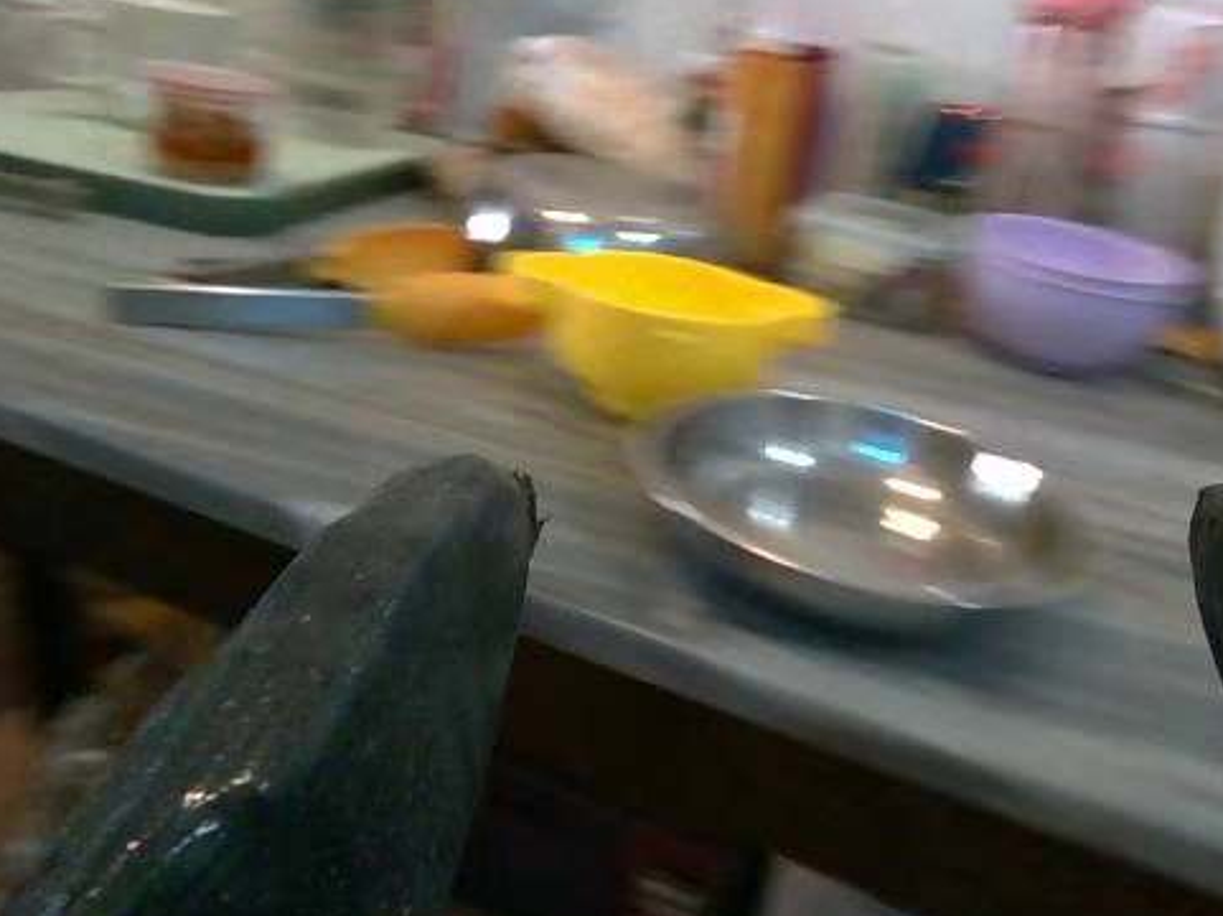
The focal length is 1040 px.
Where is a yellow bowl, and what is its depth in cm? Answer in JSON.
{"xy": [659, 332], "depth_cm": 39.1}
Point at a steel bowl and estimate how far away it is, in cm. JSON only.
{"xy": [873, 517], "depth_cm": 36.2}
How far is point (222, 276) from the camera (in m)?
0.470
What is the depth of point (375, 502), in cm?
8.5
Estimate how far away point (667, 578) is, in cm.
33.6
